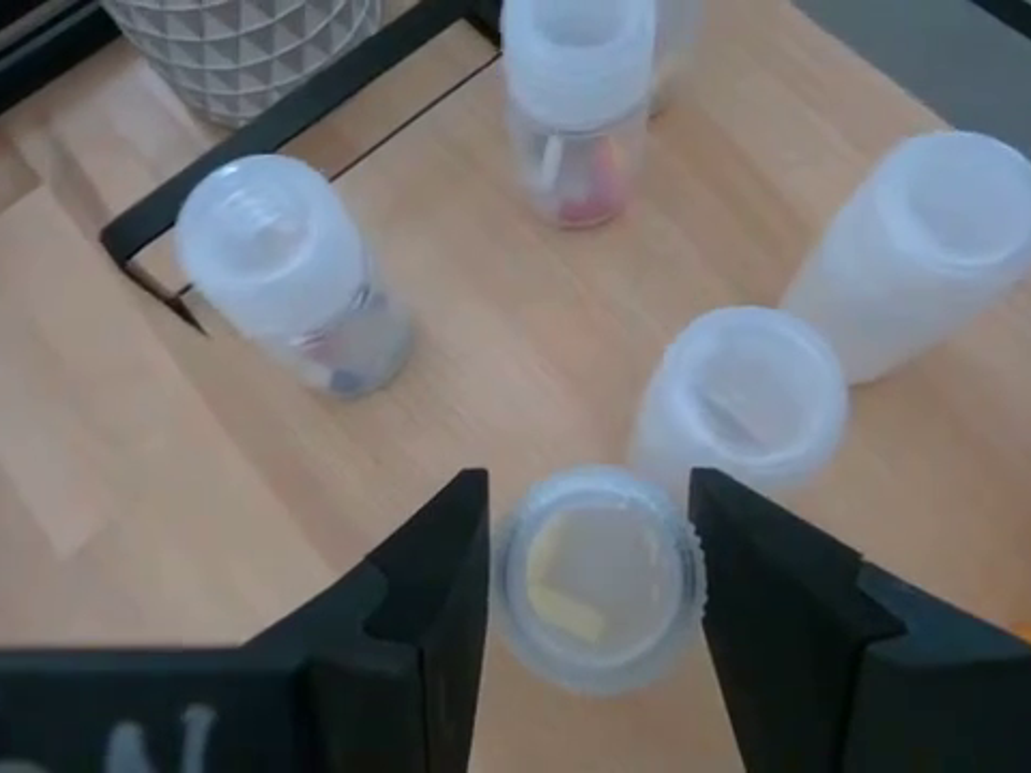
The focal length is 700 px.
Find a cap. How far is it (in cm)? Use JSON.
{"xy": [600, 580], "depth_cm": 10.9}
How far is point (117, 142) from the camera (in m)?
0.39
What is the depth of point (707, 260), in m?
0.19
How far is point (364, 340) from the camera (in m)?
0.16
